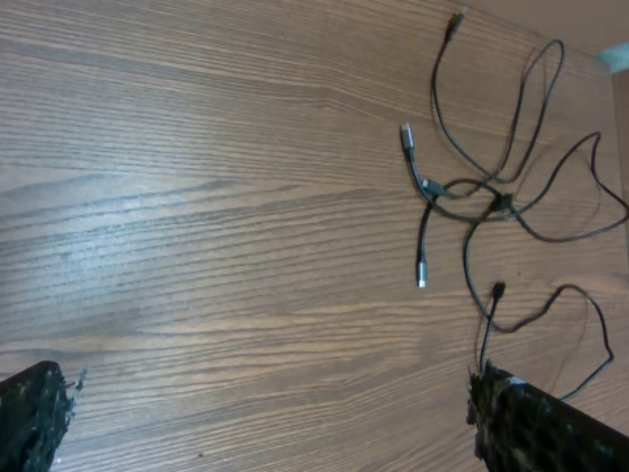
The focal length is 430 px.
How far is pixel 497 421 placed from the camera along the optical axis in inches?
3.58

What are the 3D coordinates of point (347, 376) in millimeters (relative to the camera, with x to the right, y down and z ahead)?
(32, 141, 430)

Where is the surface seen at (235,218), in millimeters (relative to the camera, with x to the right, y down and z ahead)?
(-70, -15, 371)

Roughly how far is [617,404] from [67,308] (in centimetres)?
84.6

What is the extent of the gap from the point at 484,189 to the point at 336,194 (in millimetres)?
246

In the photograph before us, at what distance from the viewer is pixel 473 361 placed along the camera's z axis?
0.54 metres

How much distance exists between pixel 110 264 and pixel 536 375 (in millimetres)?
582

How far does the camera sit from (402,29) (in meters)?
0.51

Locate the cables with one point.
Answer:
(485, 197)

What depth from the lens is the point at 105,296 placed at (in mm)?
305

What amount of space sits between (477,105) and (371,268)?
0.29 metres

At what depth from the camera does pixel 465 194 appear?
0.56 meters

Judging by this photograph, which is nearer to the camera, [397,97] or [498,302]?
[397,97]

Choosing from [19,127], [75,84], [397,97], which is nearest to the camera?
[19,127]

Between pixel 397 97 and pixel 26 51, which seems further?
pixel 397 97

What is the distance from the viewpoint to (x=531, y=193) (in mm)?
642

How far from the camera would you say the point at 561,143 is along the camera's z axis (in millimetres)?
703

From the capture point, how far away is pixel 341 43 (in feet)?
1.49
